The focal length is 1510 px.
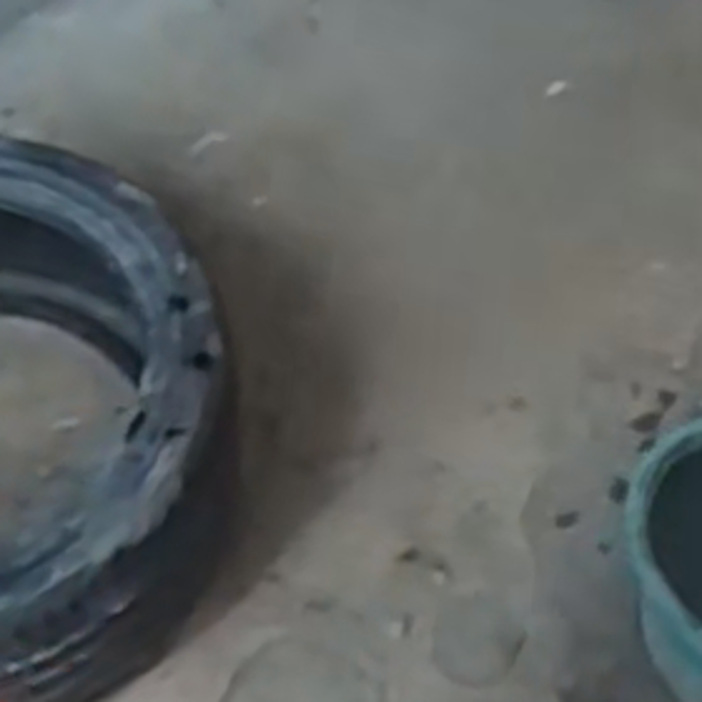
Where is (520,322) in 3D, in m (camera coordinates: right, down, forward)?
(0.210, -0.036, 1.873)

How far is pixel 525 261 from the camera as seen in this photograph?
191.4cm

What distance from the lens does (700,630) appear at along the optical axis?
1.377 metres

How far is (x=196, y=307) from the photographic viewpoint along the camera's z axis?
1530mm

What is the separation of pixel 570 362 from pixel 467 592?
343 millimetres

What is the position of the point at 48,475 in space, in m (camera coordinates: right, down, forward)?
(-0.349, 0.142, 1.757)

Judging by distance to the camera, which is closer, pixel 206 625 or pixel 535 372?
pixel 206 625

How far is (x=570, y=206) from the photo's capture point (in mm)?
1918

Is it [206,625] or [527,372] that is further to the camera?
[527,372]

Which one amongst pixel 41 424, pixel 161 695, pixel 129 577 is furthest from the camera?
pixel 41 424

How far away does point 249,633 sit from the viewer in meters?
1.585

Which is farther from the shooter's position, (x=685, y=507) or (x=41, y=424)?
(x=41, y=424)

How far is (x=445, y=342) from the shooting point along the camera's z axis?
1.846 metres

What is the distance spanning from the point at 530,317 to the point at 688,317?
0.631 feet

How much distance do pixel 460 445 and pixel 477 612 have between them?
0.209m

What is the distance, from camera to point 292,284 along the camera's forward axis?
1813 mm

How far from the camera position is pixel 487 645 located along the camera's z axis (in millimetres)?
1614

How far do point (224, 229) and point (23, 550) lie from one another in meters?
0.556

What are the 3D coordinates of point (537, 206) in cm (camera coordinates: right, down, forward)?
(24.0, -18.6, 193.0)

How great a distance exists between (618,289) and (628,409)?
179 millimetres

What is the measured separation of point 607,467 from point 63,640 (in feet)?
2.133

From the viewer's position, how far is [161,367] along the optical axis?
1492 mm

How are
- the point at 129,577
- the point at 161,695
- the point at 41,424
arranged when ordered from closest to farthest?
the point at 129,577
the point at 161,695
the point at 41,424
